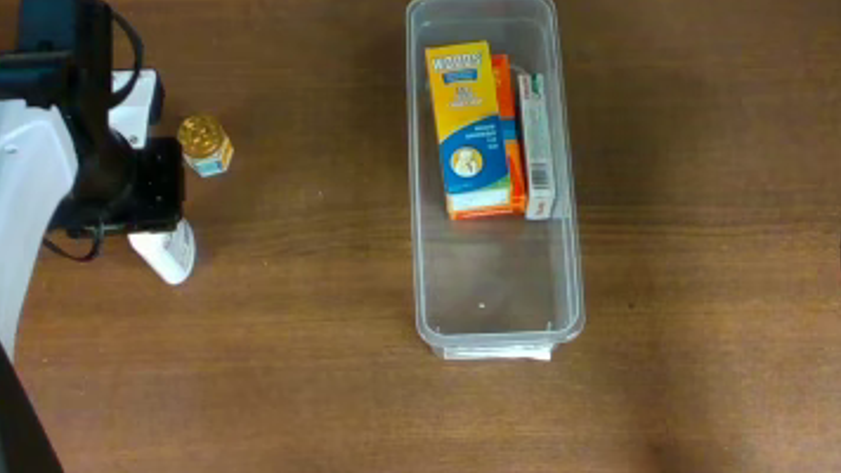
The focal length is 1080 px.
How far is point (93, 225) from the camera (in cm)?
77.9
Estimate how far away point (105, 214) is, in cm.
76.6
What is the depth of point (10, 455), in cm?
45.7
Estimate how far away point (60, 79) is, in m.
0.61
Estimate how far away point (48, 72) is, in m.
0.61
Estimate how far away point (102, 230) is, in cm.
78.5
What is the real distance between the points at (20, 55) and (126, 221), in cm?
14.9
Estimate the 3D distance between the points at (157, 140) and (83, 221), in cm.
7.8
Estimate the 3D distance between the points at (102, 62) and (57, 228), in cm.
13.8
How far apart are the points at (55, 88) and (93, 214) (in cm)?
18.0
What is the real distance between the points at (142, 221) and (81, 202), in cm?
5.3
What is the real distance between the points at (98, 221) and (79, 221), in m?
0.01
